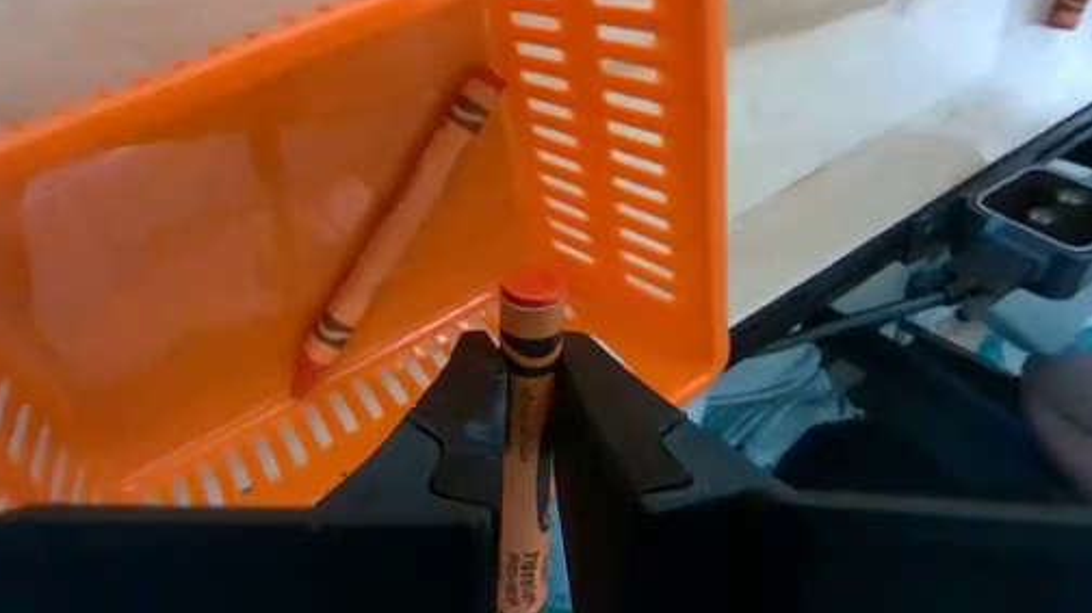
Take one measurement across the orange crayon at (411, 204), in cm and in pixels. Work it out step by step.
Physical size ≈ 9.6 cm
Endpoints: (293, 395), (493, 73)
Size in pixels = sqrt((493 - 293)^2 + (395 - 73)^2) = 379 px
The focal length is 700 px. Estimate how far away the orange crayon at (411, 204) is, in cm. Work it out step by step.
Distance from the camera = focal length * physical size / size in pixels = 700 * 9.6 / 379 = 17.7 cm
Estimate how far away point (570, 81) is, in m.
0.155
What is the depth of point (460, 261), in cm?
18.9
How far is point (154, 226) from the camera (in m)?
0.150
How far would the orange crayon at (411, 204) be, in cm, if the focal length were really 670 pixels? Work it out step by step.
Distance from the camera = focal length * physical size / size in pixels = 670 * 9.6 / 379 = 17.0 cm
